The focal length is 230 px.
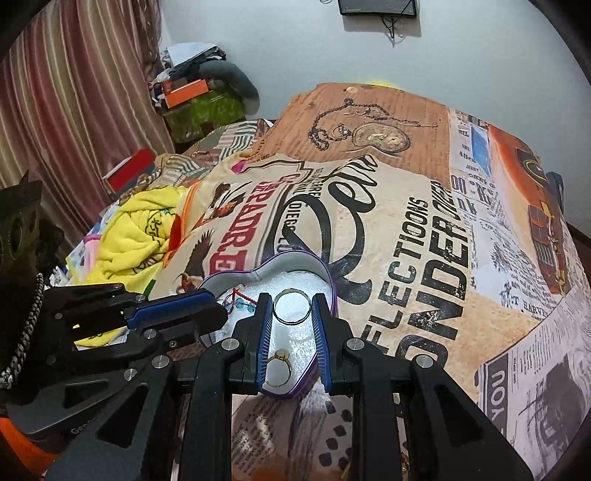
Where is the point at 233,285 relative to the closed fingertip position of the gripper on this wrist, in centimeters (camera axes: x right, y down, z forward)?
(-4.2, -0.7, 3.6)

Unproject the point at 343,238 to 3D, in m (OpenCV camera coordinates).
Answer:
(0.048, -0.006, 0.194)

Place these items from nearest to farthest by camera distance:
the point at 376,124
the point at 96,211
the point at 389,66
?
the point at 376,124, the point at 389,66, the point at 96,211

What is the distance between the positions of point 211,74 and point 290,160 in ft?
4.12

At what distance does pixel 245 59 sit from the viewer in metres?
1.18

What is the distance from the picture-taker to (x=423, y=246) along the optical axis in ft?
0.56

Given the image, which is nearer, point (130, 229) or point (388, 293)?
point (388, 293)

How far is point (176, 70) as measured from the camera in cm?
103.5

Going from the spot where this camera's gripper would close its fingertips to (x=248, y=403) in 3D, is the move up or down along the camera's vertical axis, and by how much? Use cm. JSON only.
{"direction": "down", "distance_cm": 7.2}

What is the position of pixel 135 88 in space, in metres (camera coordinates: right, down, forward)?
(-1.151, -1.176, 1.118)

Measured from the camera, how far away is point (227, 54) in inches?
46.75

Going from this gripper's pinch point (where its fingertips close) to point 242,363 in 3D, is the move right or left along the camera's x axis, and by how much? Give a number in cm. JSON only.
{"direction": "left", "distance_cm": 1.7}

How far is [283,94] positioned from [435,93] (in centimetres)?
96.8

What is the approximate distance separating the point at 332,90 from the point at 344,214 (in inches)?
19.40

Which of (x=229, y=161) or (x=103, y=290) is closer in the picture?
(x=103, y=290)

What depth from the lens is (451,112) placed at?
42.6 cm

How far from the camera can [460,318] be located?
0.13 m

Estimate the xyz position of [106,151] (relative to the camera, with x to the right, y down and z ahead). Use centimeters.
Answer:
(-133.4, -68.3, 117.4)

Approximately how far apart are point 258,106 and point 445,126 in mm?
1432

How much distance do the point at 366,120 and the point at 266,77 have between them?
119.4 cm

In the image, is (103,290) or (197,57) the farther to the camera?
(197,57)

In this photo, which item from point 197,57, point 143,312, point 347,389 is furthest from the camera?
point 197,57

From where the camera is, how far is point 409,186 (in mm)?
252

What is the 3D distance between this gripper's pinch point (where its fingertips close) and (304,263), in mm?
44

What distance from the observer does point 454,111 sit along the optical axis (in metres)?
0.43

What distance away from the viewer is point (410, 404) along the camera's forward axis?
0.05 m

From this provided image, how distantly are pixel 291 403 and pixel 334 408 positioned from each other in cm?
2.9
